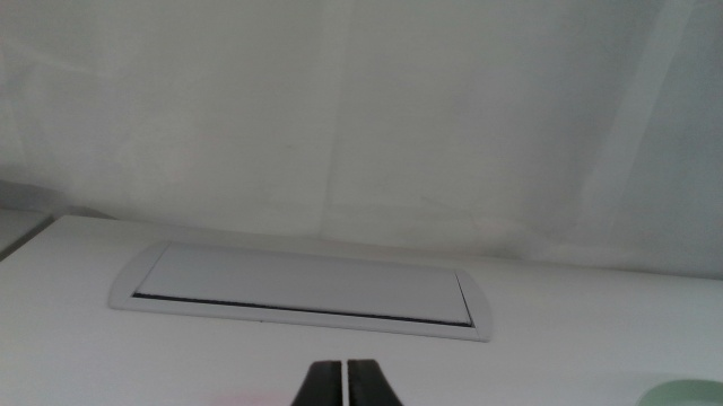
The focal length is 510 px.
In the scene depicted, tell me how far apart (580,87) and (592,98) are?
1.9 centimetres

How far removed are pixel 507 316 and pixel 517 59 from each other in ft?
0.822

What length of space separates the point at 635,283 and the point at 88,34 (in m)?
0.629

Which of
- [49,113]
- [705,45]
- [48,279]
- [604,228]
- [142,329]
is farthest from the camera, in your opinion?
[604,228]

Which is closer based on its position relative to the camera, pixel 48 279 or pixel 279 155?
pixel 48 279

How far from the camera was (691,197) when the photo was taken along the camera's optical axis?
22.62 inches

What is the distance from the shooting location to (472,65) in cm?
50.4

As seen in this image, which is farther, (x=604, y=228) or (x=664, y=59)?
(x=604, y=228)

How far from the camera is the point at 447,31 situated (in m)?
0.488

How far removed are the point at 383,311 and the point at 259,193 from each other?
0.198 metres

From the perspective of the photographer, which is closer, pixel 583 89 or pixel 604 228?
pixel 583 89

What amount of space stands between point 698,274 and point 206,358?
1.886ft

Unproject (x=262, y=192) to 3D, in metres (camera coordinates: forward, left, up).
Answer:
(0.566, 0.108, 0.012)

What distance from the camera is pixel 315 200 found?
0.569 meters

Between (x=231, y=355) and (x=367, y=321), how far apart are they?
12.2 cm

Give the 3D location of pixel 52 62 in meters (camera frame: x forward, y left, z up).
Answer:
(0.509, 0.305, 0.140)

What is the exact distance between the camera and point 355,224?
0.585 meters

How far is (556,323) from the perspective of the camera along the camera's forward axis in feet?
1.615

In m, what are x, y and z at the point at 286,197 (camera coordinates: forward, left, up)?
(0.568, 0.082, 0.006)

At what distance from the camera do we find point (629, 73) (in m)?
0.510

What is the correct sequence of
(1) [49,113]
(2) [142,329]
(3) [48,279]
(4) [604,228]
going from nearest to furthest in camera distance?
1. (2) [142,329]
2. (3) [48,279]
3. (1) [49,113]
4. (4) [604,228]

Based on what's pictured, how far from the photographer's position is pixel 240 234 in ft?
1.918

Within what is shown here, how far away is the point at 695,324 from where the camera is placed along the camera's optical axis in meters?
0.516
